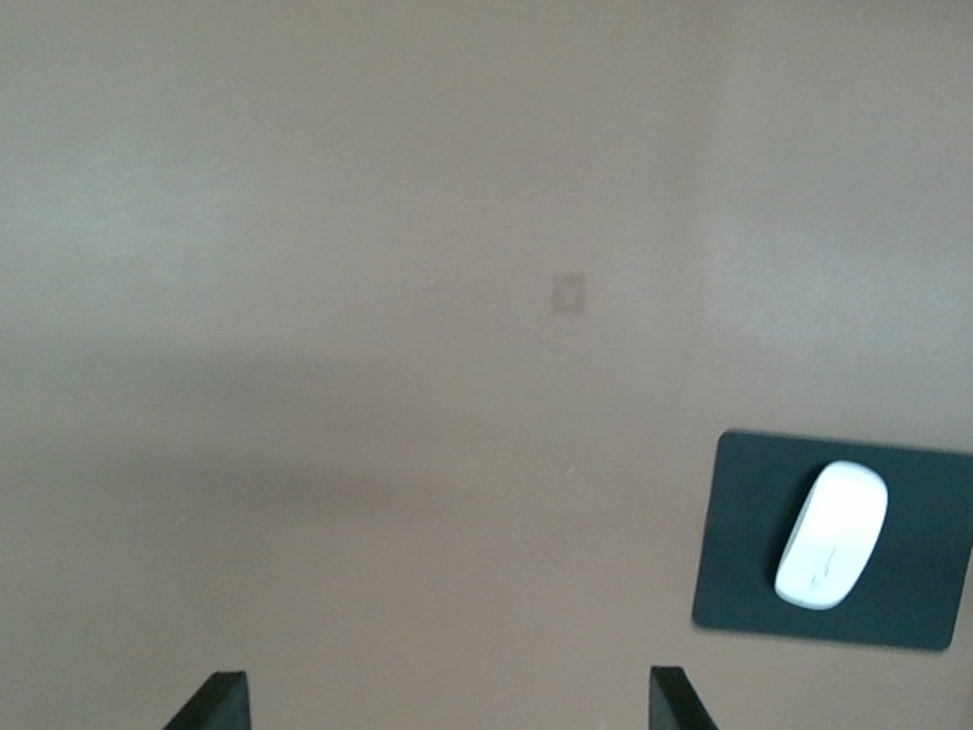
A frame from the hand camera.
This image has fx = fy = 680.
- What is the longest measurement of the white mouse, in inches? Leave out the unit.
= 4.5
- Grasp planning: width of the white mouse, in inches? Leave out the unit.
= 2.4
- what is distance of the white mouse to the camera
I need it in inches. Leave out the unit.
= 19.5
